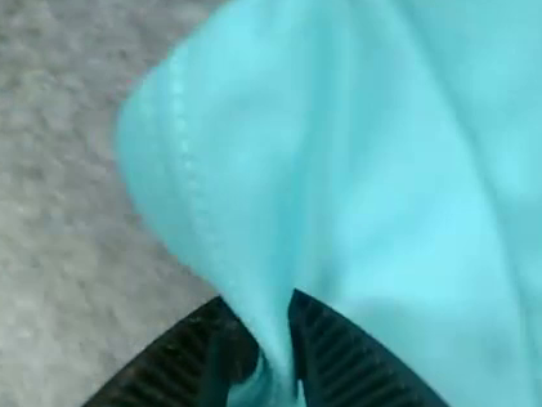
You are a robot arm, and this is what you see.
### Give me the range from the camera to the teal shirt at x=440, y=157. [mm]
112 millimetres

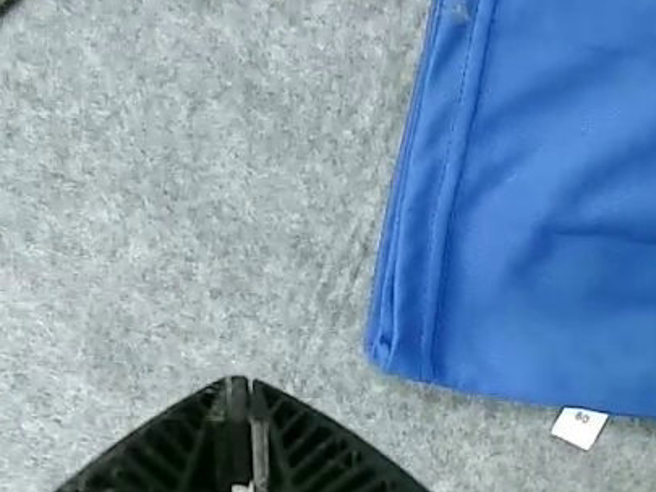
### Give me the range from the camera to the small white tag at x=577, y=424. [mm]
257 millimetres

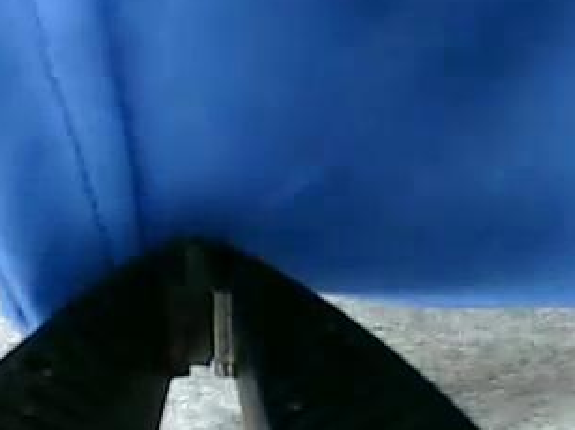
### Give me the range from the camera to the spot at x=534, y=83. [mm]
100 millimetres

